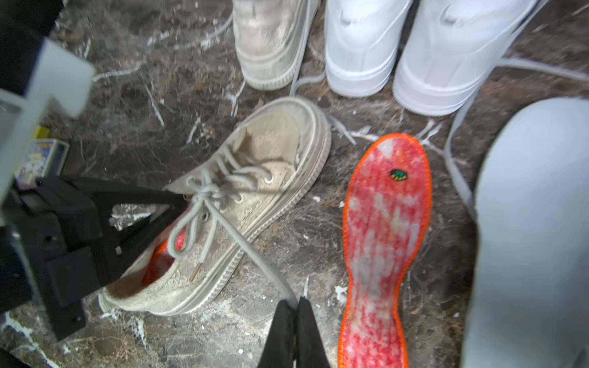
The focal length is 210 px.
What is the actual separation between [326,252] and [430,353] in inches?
4.50

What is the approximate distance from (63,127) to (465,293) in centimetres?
59.7

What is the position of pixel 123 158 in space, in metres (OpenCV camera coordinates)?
(-0.248, -0.043, 0.305)

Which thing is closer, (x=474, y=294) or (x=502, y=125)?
(x=474, y=294)

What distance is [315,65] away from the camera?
0.884 feet

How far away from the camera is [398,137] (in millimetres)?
217

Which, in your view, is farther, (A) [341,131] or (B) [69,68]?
(A) [341,131]

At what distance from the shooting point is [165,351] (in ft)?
0.740

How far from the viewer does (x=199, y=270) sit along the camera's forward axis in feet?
0.579

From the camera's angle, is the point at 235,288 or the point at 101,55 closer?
the point at 235,288

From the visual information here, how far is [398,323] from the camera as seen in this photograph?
17.5cm

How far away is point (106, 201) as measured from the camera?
133 millimetres

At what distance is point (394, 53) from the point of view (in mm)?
204

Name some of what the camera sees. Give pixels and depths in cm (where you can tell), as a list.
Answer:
- beige lace-patterned shoe [255, 178]
- loose insole [382, 239]: 18.4 cm

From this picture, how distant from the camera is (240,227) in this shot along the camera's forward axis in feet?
0.637

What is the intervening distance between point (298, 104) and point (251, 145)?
0.199 ft

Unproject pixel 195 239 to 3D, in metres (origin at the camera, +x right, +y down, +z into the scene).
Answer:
(-0.080, 0.040, 0.174)

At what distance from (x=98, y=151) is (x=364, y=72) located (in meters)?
0.392
